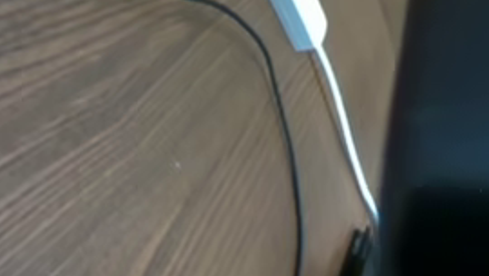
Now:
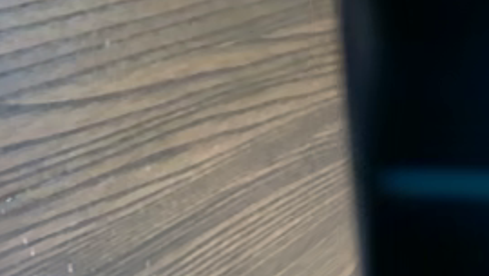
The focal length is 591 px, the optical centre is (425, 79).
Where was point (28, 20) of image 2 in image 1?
out of view
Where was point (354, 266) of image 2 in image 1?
[163, 231]
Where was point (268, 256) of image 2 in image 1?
[40, 253]
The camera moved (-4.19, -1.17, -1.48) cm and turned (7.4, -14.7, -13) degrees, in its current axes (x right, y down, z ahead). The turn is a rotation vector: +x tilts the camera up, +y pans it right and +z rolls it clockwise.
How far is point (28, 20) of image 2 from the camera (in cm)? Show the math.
Match in image 1: out of view, so can't triangulate
Depth by eye: about 21.3 cm
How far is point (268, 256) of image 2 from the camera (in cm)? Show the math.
Match in image 1: (40, 253)
Lens distortion: too large to triangulate
Depth by eye: about 32.5 cm
